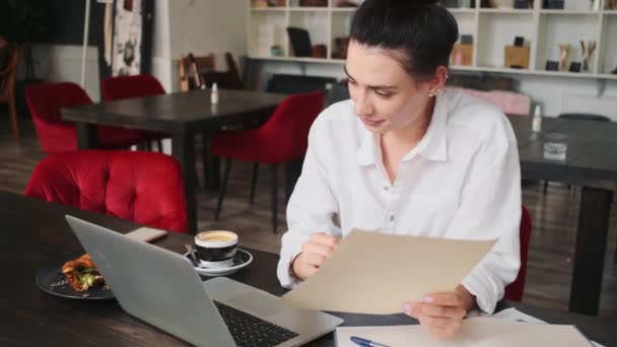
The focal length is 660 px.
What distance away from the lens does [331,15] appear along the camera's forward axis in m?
6.24

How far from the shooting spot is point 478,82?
5598 millimetres

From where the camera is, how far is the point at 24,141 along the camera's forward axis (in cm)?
679

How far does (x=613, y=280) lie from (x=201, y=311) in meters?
2.85

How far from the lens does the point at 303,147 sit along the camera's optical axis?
4121 millimetres

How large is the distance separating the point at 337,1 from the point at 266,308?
17.8 feet

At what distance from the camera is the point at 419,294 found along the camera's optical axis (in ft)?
3.45

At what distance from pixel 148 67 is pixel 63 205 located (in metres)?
4.44

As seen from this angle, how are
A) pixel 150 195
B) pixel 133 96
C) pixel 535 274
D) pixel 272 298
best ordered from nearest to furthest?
pixel 272 298
pixel 150 195
pixel 535 274
pixel 133 96

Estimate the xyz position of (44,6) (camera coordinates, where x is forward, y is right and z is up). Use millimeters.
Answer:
(8078, -3223, 2035)

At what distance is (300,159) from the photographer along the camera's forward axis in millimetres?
4227

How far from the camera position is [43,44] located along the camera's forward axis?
832 cm

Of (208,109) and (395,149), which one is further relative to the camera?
(208,109)

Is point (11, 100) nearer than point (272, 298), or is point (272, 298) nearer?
point (272, 298)

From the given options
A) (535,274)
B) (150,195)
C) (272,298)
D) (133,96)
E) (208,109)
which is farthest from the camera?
(133,96)

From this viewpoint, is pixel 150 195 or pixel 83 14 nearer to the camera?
pixel 150 195

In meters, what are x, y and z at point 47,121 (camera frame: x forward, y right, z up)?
(4.30, -1.70, 0.34)

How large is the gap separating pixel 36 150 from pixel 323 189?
5.57 meters

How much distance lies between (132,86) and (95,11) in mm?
2398

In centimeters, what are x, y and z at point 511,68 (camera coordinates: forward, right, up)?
(544, 167, 86)

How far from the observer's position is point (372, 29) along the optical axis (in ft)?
3.92

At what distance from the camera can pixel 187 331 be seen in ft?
3.45

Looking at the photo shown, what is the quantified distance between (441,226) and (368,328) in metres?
0.36
